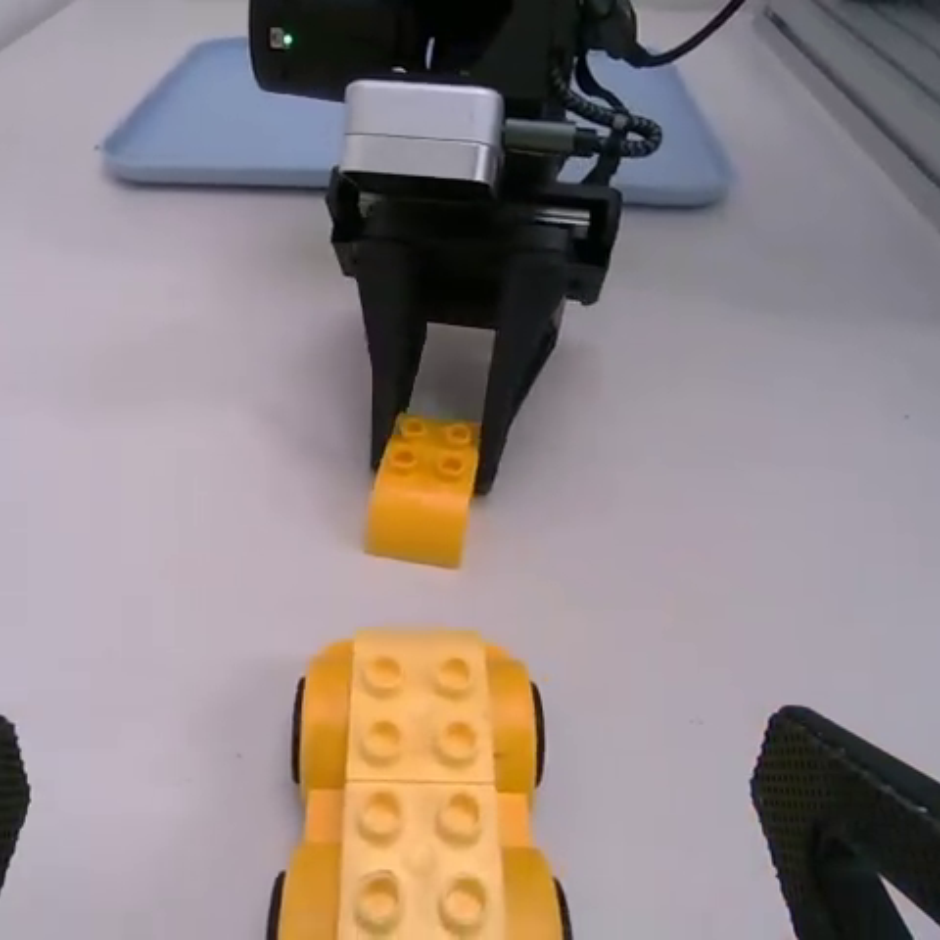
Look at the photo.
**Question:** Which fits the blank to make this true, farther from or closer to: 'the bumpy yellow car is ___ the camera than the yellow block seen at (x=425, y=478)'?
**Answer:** Closer to.

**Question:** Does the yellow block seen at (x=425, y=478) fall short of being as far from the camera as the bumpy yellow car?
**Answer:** No.

